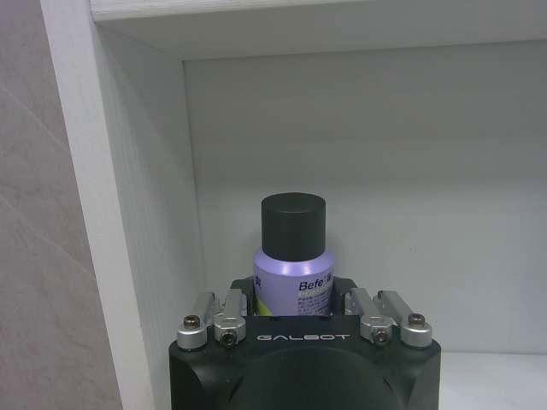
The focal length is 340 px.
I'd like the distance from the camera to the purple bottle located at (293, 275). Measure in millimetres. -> approximately 169 millimetres
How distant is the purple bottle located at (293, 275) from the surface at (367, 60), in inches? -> approximately 5.1 inches
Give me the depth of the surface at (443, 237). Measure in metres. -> approximately 0.216 metres
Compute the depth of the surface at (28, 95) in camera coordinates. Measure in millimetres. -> approximately 227 millimetres
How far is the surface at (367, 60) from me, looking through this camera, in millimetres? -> approximately 193 millimetres
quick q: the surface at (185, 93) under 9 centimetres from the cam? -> no
